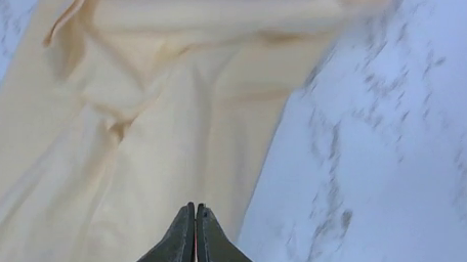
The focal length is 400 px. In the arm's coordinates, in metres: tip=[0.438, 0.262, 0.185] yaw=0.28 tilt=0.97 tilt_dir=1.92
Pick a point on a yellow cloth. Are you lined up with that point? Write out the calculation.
Yellow cloth: at (204, 15)
Where the gripper would land if lowered vertically: (218, 209)
Gap right in the picture ~ -0.006 m
Gap up in the picture ~ 0.136 m
Picture right, in the arm's axes = (cos(yaw), sin(yaw)) = (cos(0.28), sin(0.28)) = (0.961, 0.276)
Picture up, in the arm's axes = (-sin(yaw), cos(yaw)) = (-0.276, 0.961)
Move = gap right * picture right + gap up * picture up = -0.006 * (0.961, 0.276) + 0.136 * (-0.276, 0.961) = (-0.043, 0.129) m
New position = tip + move = (0.438, 0.262) + (-0.043, 0.129) = (0.395, 0.391) m
Distance to move = sqrt((-0.043)**2 + 0.129**2) = 0.136 m
Lined up (within 0.02 m)? 0.136 >= 0.02, so no
